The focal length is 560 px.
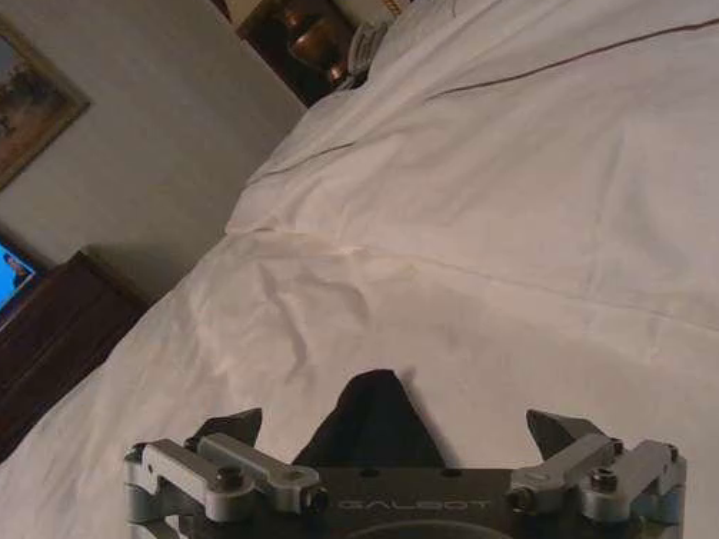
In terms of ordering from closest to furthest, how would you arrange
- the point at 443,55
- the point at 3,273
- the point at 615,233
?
1. the point at 615,233
2. the point at 443,55
3. the point at 3,273

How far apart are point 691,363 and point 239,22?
2.324m

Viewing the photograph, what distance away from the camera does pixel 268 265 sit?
91.5 cm

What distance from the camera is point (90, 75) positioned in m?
3.195

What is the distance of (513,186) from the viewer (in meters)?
0.397

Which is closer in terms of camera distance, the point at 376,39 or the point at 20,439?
the point at 376,39

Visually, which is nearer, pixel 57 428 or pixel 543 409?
pixel 543 409

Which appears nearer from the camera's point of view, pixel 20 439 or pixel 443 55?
pixel 443 55

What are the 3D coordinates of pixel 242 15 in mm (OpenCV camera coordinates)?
(-457, -996, 2229)

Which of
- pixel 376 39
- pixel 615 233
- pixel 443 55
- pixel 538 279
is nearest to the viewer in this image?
pixel 615 233

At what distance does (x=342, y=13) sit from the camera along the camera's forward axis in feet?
8.118

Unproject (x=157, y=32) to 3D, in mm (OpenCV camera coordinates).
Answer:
(-1167, -1376, 3303)

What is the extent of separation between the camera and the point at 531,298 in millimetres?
370

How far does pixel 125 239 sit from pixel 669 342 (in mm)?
3429

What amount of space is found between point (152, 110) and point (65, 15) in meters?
0.644

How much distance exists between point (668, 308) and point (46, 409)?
3.132m

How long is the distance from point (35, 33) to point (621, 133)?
11.647 ft

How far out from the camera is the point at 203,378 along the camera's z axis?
0.791 meters

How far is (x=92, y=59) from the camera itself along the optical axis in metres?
3.188

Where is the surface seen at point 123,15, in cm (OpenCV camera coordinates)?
(-133.4, -144.1, 322.9)

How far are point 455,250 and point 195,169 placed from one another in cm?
324.8

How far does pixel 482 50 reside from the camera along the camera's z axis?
597 millimetres

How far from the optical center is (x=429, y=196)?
486 mm
